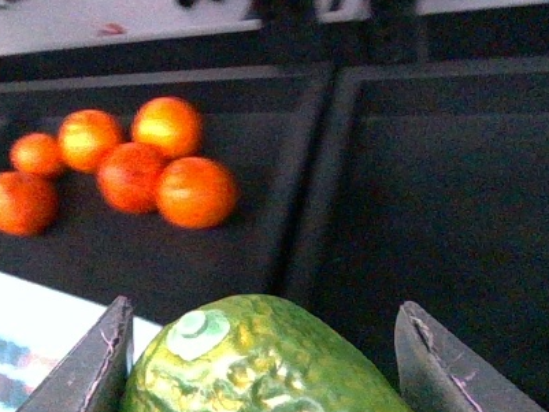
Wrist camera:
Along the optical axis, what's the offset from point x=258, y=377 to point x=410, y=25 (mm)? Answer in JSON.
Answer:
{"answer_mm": 618}
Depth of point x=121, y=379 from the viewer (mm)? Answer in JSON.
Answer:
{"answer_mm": 79}
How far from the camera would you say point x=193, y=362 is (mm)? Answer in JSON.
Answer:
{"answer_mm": 79}
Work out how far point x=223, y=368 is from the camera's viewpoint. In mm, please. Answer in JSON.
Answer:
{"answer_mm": 77}
